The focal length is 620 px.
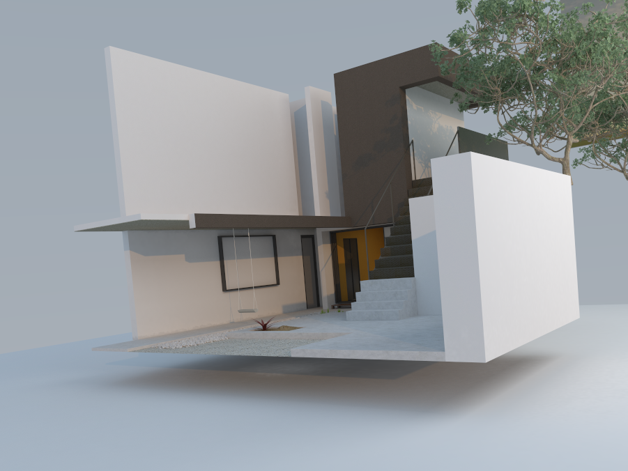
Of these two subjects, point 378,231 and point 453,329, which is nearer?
point 453,329

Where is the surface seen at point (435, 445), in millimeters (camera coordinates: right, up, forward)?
(1217, -2089, 5970)

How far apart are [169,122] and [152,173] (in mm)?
1250

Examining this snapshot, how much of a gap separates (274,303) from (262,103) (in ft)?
16.7

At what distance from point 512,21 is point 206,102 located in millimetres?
7079

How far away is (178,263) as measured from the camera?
13234 mm

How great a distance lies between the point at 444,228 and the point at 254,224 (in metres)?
5.92

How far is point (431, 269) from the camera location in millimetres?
11601

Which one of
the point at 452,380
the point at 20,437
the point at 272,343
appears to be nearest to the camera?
the point at 20,437

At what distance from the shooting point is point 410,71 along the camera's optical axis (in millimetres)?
14228

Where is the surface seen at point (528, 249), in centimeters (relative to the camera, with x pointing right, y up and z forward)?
(289, -18, 829)

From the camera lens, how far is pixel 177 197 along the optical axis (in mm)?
13406

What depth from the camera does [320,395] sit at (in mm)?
8754

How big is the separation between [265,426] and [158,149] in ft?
25.1

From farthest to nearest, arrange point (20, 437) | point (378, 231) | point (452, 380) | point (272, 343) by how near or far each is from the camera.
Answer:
point (378, 231), point (272, 343), point (452, 380), point (20, 437)

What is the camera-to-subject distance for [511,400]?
7.51 meters

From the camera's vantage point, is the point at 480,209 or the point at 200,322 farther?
the point at 200,322

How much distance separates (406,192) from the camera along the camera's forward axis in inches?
563

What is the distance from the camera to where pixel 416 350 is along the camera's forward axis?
7357mm

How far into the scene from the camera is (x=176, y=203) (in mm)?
13371

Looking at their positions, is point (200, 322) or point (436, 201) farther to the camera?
point (200, 322)

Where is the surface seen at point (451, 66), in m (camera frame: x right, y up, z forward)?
(3.12, 3.82, 14.40)

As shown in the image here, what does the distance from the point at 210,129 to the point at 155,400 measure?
7117 millimetres
